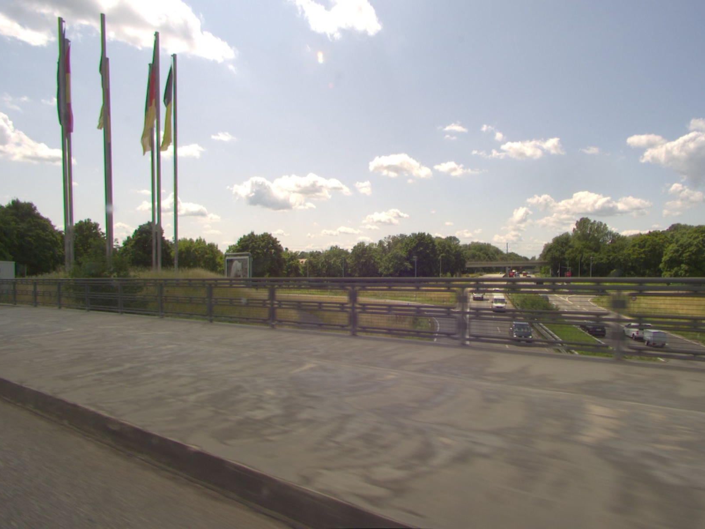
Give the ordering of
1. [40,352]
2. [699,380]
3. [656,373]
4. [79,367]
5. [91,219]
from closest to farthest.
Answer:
[79,367]
[40,352]
[656,373]
[699,380]
[91,219]

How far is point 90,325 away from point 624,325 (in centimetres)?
1103

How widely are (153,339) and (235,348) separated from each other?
2.30m

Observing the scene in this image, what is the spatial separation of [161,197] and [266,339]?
3206 cm

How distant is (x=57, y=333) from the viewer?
30.9 feet

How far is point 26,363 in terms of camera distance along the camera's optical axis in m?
6.56

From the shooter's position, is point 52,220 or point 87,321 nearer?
point 87,321

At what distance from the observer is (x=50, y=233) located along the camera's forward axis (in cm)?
7289

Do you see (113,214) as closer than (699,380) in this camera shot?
No

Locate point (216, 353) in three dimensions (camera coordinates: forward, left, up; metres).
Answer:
(6.83, 2.10, -1.34)

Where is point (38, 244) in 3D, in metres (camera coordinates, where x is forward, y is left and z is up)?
(70.58, 48.83, 3.03)

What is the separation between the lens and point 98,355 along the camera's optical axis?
23.4ft

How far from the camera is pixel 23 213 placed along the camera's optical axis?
71.3 meters

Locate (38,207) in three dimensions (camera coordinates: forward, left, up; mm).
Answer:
(75673, 52302, 9122)

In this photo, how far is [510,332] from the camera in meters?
6.31

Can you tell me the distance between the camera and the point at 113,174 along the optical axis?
134ft

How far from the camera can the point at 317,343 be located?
7379 millimetres

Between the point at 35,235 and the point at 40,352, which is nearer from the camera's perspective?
the point at 40,352

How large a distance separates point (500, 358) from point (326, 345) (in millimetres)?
31796

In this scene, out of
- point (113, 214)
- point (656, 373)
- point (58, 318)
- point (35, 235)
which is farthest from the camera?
point (35, 235)

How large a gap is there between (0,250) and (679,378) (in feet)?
257

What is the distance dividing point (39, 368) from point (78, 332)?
3.69 meters

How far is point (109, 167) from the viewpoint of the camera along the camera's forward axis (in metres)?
33.9
